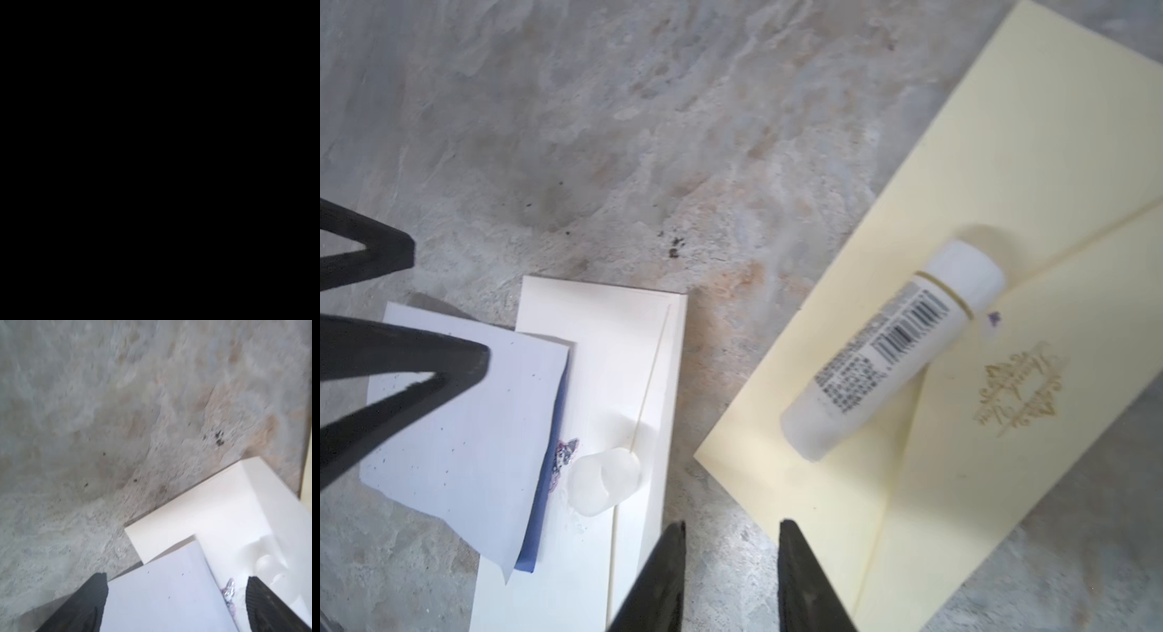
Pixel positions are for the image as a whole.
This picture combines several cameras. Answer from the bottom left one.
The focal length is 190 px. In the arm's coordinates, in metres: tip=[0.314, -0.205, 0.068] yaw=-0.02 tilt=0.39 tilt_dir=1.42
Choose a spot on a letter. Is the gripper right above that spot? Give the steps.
Letter: at (149, 604)
Where the gripper would land: (171, 531)
Offset right in the image ≈ -0.019 m
Offset up in the image ≈ -0.062 m
Image right, in the arm's axes = (cos(yaw), sin(yaw)) = (cos(-0.02), sin(-0.02)) = (1.000, -0.020)
Image up, in the arm's axes = (-sin(yaw), cos(yaw)) = (0.020, 1.000)
Move = offset right × image right + offset up × image up = -0.019 × (1.000, -0.020) + (-0.062) × (0.020, 1.000) = (-0.020, -0.062) m
Target = tip + move = (0.314, -0.205) + (-0.020, -0.062) = (0.294, -0.267) m
Length of the move = √((-0.020)² + (-0.062)²) = 0.065 m
Lined up (within 0.02 m)? 0.065 ≥ 0.02, so no
